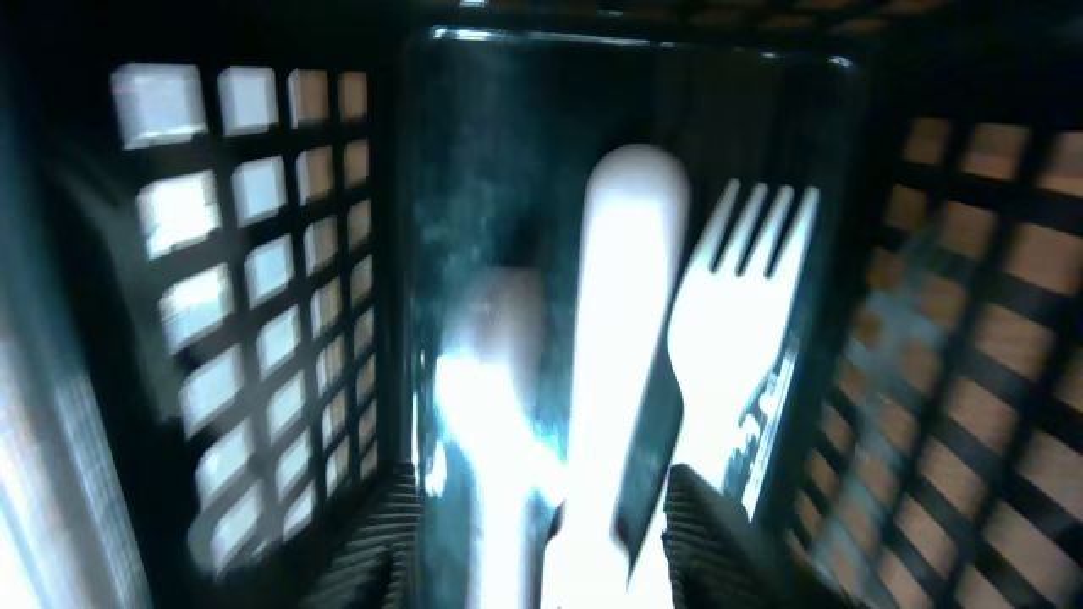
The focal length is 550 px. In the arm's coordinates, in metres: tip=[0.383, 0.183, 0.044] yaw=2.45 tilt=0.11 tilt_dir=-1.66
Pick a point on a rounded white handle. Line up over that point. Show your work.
Rounded white handle: pixel (628, 339)
Going straight down, the gripper lands at: (549, 369)
Gap right in the image ≈ 0.019 m
Gap up in the image ≈ 0.012 m
Image right, in the arm's axes = (cos(yaw), sin(yaw)) = (cos(2.45), sin(2.45)) = (-0.770, 0.638)
Image up, in the arm's axes = (-sin(yaw), cos(yaw)) = (-0.638, -0.770)
Move = gap right × image right + gap up × image up = 0.019 × (-0.770, 0.638) + 0.012 × (-0.638, -0.770) = (-0.022, 0.003) m
Target = tip + move = (0.383, 0.183) + (-0.022, 0.003) = (0.361, 0.186) m
Length of the move = √((-0.022)² + 0.003²) = 0.022 m
Lined up to begin with (within 0.02 m)? 0.022 ≥ 0.02, so no
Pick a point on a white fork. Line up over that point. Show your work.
White fork: pixel (733, 318)
Going straight down, the gripper lands at: (549, 369)
Gap right in the image ≈ 0.045 m
Gap up in the image ≈ 0.016 m
Image right, in the arm's axes = (cos(yaw), sin(yaw)) = (cos(2.45), sin(2.45)) = (-0.770, 0.638)
Image up, in the arm's axes = (-sin(yaw), cos(yaw)) = (-0.638, -0.770)
Move = gap right × image right + gap up × image up = 0.045 × (-0.770, 0.638) + 0.016 × (-0.638, -0.770) = (-0.045, 0.016) m
Target = tip + move = (0.383, 0.183) + (-0.045, 0.016) = (0.338, 0.199) m
Length of the move = √((-0.045)² + 0.016²) = 0.048 m
Lined up to begin with (within 0.02 m)? 0.048 ≥ 0.02, so no
